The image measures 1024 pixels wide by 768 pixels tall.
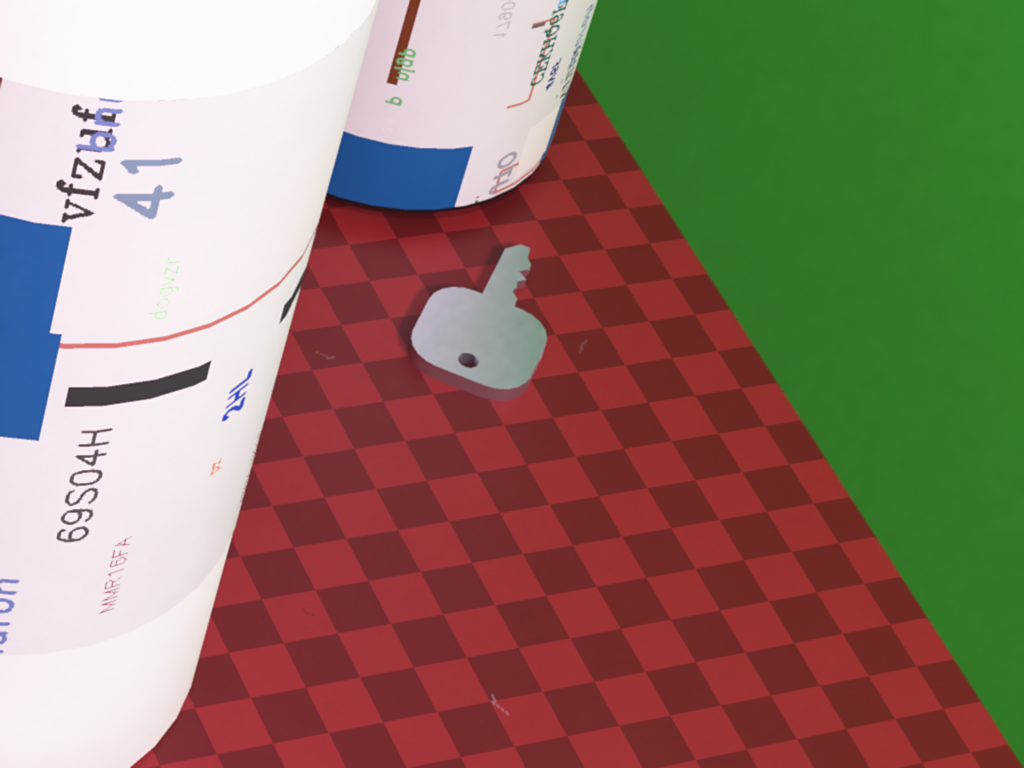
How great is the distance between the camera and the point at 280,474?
0.697 m

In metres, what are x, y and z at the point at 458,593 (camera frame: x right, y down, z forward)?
(-0.010, 0.038, 0.686)

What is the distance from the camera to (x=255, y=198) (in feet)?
1.792

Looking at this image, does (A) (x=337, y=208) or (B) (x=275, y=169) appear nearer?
(B) (x=275, y=169)

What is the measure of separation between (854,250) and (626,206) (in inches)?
8.88

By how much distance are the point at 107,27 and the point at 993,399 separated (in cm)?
46.9

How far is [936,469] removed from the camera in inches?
38.18

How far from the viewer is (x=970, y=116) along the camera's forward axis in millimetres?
935

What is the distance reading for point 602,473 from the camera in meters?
0.717

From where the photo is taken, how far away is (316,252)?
0.742 meters

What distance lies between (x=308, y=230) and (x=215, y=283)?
0.023 meters

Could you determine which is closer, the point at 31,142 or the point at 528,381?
the point at 31,142

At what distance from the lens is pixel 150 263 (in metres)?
0.543

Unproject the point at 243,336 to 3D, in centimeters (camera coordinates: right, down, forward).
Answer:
(-4.0, -0.7, 57.1)

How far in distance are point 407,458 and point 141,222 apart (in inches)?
7.01

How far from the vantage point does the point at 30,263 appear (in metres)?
0.538
